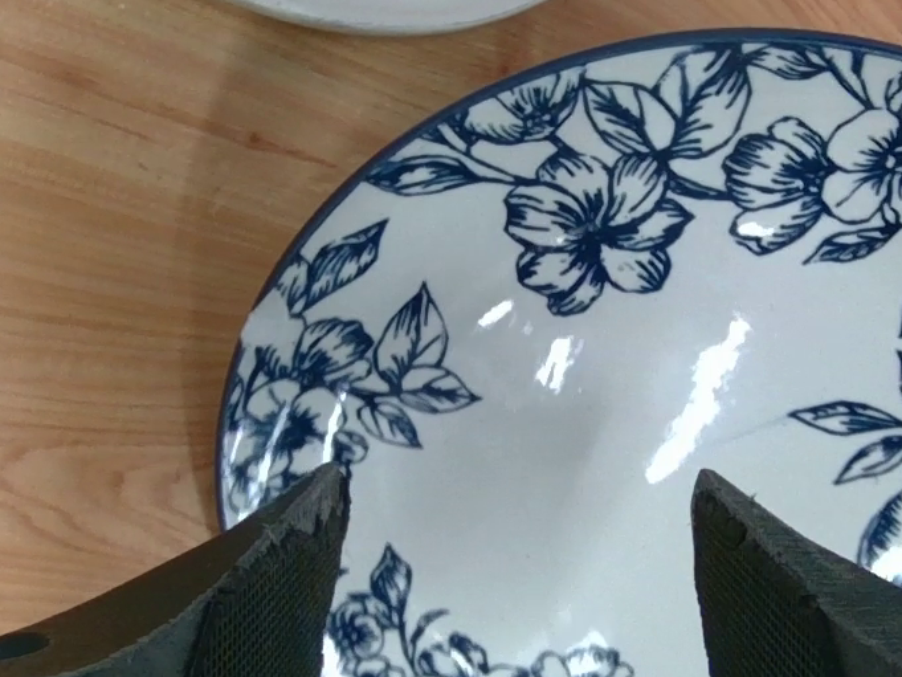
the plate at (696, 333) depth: 178 mm.
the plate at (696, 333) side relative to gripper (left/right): Right.
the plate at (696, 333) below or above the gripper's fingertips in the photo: Above.
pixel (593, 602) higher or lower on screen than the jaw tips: Lower.
